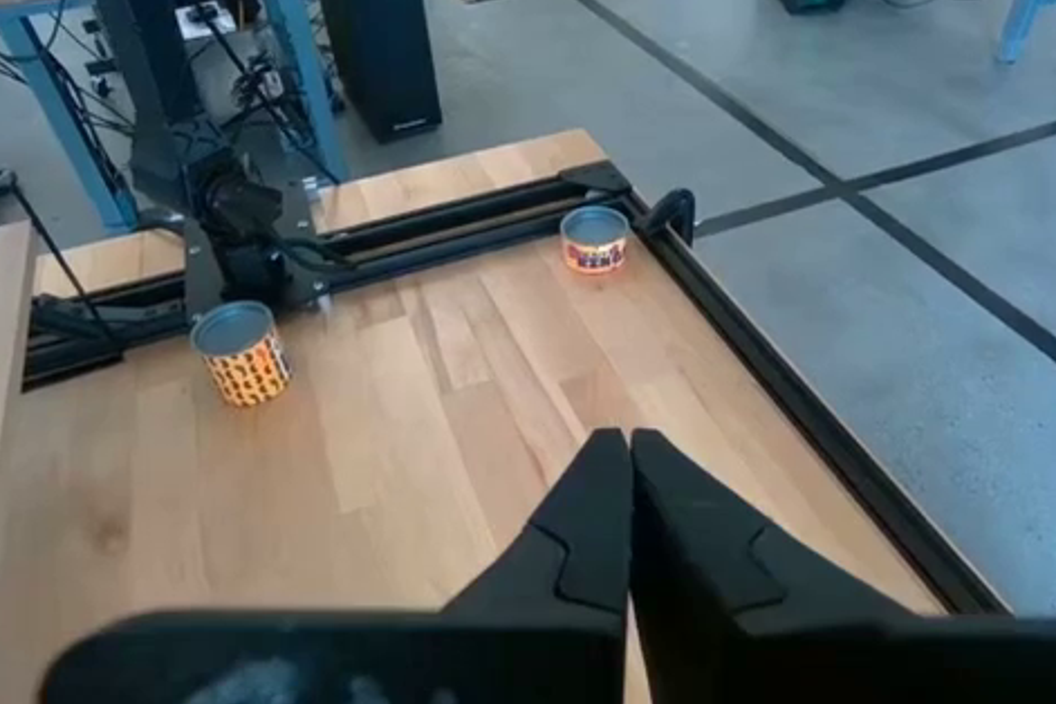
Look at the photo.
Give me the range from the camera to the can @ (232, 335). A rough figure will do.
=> About 0.58 m.
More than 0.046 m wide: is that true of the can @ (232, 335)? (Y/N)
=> Y.
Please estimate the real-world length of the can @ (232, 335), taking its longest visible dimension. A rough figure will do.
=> About 0.09 m.
